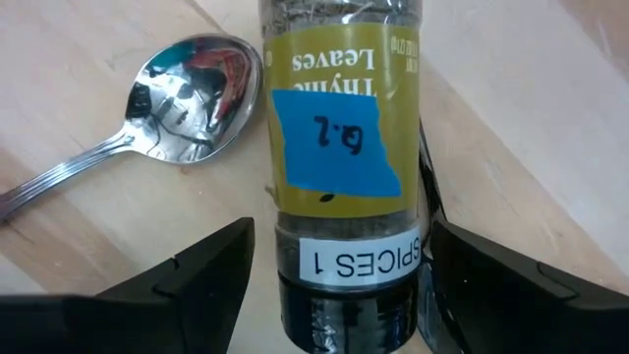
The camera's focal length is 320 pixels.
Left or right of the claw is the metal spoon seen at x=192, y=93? Left.
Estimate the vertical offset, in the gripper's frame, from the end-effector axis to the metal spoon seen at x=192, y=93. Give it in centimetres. 4.6 centimetres up.
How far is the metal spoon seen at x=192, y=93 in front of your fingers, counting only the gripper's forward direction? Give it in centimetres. Roughly 0.6 centimetres.
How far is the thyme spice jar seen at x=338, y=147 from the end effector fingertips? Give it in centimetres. Roughly 4.4 centimetres.
